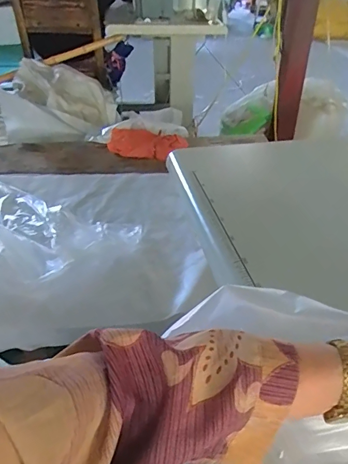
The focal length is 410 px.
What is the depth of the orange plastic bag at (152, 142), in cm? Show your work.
Edges: (109, 139), (187, 147)
True size ≈ 27.4 cm
Apparent size = √((187 - 109)² + (147 - 139)²) = 78 px
Depth = focal length · true size / apparent size = 410 · 27.4 / 78 = 144.0 cm
